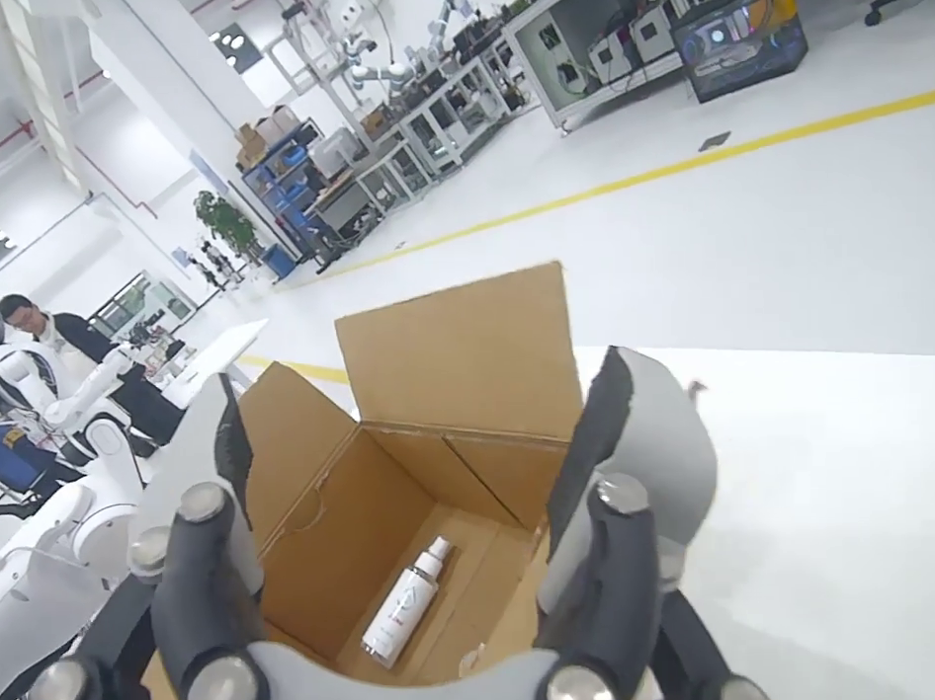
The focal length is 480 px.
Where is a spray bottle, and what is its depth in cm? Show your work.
Position in the image: (407, 603)
Endpoints: (373, 657), (446, 540)
Apparent size = √((446 - 373)² + (657 - 540)²) = 138 px
True size ≈ 13.5 cm
Depth = focal length · true size / apparent size = 480 · 13.5 / 138 = 47.0 cm
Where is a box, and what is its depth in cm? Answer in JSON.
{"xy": [449, 349], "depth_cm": 36.9}
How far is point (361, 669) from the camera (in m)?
0.491
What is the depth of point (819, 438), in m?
0.359
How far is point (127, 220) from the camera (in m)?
7.041
